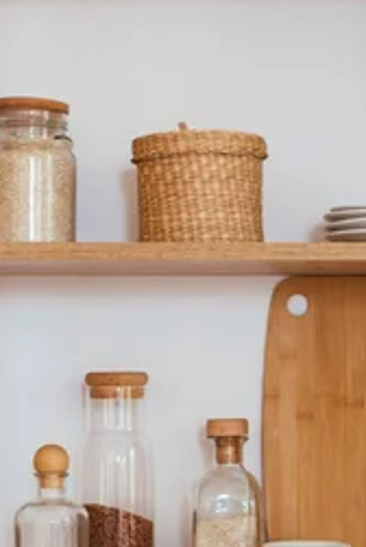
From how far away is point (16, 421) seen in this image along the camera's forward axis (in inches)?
96.9

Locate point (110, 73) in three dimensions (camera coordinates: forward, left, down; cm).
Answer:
(249, 10, -28)

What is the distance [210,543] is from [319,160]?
1.86 ft

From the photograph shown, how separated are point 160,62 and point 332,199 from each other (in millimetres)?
312

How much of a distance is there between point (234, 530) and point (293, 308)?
0.33 m

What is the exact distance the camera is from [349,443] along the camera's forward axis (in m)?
2.41

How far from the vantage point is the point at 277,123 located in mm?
2464

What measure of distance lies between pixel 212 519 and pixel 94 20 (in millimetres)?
730

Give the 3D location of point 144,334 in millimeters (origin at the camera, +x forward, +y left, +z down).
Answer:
(2450, 54, 86)

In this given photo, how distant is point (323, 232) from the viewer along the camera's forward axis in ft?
8.03

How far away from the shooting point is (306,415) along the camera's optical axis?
241cm

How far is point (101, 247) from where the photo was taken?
2.17 m

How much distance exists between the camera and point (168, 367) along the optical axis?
2446 mm

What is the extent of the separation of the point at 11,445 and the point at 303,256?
57cm

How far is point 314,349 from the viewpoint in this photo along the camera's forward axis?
2.42 metres

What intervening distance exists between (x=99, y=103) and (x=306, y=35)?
308mm

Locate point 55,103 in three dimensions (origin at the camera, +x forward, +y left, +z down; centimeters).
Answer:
(231, 17, -22)

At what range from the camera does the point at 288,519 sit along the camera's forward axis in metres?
2.40
